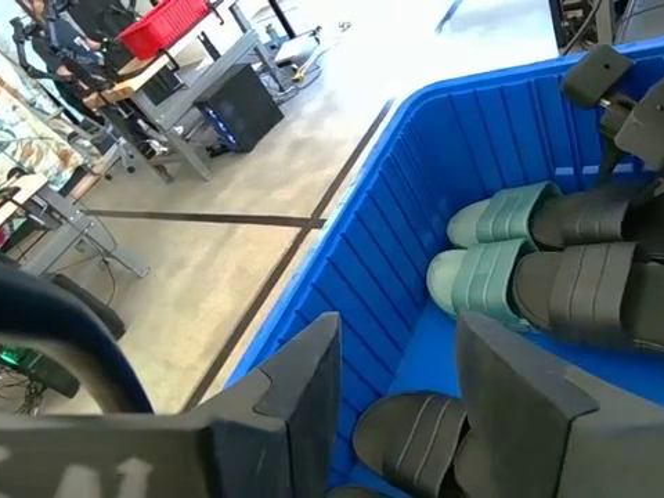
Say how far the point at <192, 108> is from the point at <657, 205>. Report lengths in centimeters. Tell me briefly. Measured point to point, the point at <192, 108> and the point at <657, 205> are 359.7 centimeters apart.
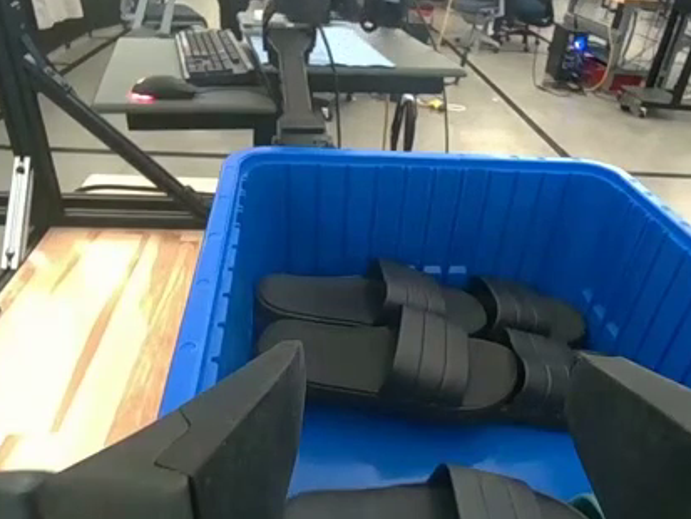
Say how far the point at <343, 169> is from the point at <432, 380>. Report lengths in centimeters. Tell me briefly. Measured point to point, the point at <343, 169> and the point at <432, 380> are 25.2 centimeters apart.
